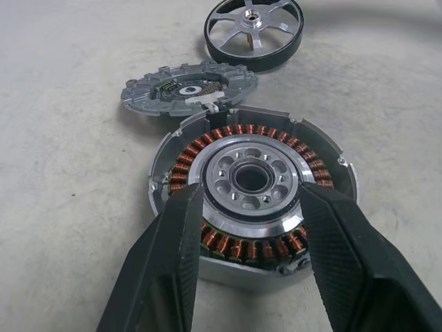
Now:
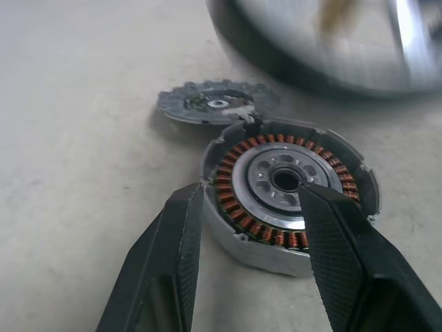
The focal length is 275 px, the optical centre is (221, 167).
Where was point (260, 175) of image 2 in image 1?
[220, 173]
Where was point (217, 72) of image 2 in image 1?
[182, 57]
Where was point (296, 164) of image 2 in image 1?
[264, 159]
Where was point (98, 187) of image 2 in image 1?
[40, 195]
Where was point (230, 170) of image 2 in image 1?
[187, 168]
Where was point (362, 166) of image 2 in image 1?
[340, 160]
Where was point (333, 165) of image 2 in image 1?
[308, 160]
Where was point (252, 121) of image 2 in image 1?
[216, 110]
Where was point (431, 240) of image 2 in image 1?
[418, 239]
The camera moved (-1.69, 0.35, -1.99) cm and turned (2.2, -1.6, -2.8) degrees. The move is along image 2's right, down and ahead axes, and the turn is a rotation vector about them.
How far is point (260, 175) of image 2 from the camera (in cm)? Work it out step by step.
Same point in image 1: (220, 173)
Lens distortion: small
Without the rotation = (220, 173) rotated by (-2.2, 1.6, 2.8) degrees = (227, 184)
Disparity in x = 227 - 260 = -33 px
Pixels from centre = 227 - 221 = 6 px
Depth = (focal length · move right - pixels from centre · move ahead) / disparity = (275 · (-1.69) - 6 · (-1.99)) / (-33) = (-464.75 - (-11.94)) / (-33) = -452.81 / (-33) = 13.7 cm
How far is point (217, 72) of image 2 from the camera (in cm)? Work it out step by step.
Same point in image 1: (182, 57)
Lens distortion: small
Without the rotation = (182, 57) rotated by (-2.2, 1.6, 2.8) degrees = (195, 68)
Disparity in x = 195 - 217 = -22 px
Pixels from centre = 195 - 221 = -26 px
Depth = (focal length · move right - pixels from centre · move ahead) / disparity = (275 · (-1.69) - (-26) · (-1.99)) / (-22) = (-464.75 - 51.74) / (-22) = -516.49 / (-22) = 23.5 cm
